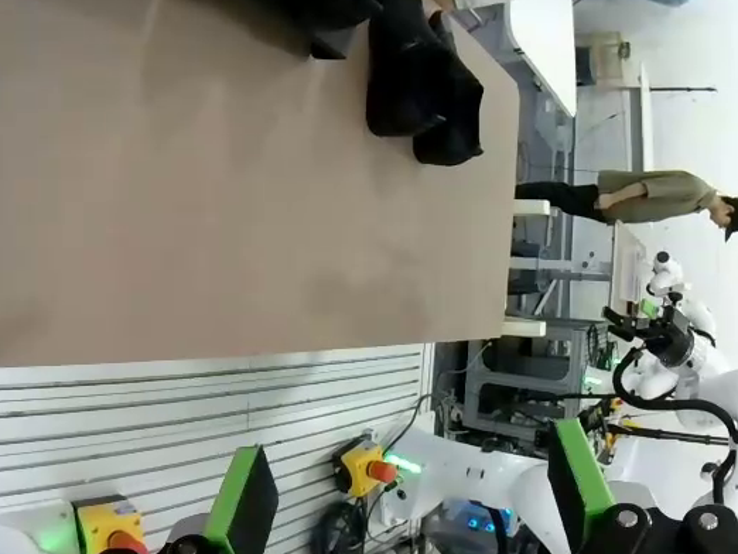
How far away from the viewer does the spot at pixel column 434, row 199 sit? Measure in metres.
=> 0.843 m.
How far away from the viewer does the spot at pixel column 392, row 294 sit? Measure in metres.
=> 0.766 m.
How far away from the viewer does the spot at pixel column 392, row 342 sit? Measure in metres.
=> 0.775 m.
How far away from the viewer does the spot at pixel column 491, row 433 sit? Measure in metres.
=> 2.846 m.
